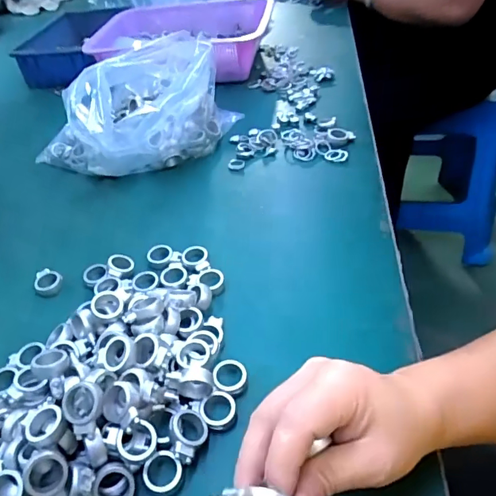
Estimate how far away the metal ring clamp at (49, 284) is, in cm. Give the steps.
Edges: (33, 282), (62, 282)
Real size ≈ 2.9 cm
Size in the image = 62 − 33 = 29 px
Focal length ≈ 450 px
Distance = focal length × real size ÷ size in the image = 450 × 2.9 ÷ 29 = 45.0 cm
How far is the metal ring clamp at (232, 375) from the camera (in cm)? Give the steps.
Edges: (232, 359), (232, 396)
Real size ≈ 2.8 cm
Size in the image = 396 − 359 = 37 px
Distance = focal length × real size ÷ size in the image = 450 × 2.8 ÷ 37 = 34.1 cm
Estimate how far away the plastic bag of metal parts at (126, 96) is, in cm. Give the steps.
Edges: (36, 159), (215, 79)
Real size ≈ 25.8 cm
Size in the image = √((215 − 36)² + (159 − 79)²) = 196 px
Distance = focal length × real size ÷ size in the image = 450 × 25.8 ÷ 196 = 59.2 cm
